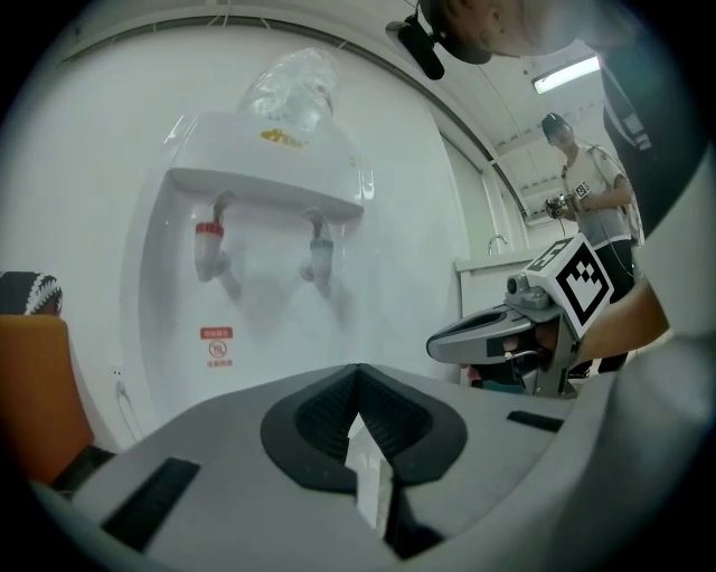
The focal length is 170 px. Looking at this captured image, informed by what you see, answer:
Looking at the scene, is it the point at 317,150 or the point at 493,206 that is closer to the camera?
the point at 317,150

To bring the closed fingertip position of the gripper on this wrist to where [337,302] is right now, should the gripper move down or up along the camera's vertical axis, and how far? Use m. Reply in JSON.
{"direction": "up", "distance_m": 0.027}

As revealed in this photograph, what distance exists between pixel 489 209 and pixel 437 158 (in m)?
1.659

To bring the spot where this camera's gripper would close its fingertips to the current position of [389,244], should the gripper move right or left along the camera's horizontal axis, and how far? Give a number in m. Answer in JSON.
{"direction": "right", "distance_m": 0.115}

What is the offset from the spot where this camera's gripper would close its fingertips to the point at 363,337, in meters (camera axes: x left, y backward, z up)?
(0.000, -0.108, -0.020)

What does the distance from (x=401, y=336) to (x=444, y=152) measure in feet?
4.615

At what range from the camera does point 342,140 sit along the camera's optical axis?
0.568 metres

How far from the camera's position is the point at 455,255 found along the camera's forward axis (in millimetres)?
861

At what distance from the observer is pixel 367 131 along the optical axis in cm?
64.6

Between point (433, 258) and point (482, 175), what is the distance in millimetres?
2609

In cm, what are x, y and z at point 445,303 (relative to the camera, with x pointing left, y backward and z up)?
(-43.2, -76.3, -10.0)

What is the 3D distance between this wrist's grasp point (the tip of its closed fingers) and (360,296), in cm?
12.1

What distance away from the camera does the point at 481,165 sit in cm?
191.0

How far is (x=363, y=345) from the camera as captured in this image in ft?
0.711

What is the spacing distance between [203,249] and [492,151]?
326.9cm

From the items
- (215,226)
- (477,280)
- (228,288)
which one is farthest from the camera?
(477,280)

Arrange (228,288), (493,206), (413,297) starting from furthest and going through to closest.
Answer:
(493,206), (413,297), (228,288)

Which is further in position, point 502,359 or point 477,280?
point 477,280

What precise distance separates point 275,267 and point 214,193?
115 millimetres

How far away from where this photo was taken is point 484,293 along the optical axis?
28.34 inches

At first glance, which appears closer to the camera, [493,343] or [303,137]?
[493,343]

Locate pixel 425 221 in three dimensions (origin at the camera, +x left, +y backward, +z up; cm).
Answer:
(-32.9, -74.8, 29.2)

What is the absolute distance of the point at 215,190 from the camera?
0.142 m

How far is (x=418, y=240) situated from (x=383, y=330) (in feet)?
1.364

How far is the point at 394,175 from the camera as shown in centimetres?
68.1

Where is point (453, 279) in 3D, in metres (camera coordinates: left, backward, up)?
(-0.510, -0.820, 0.015)

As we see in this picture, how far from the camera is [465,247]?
94.6cm
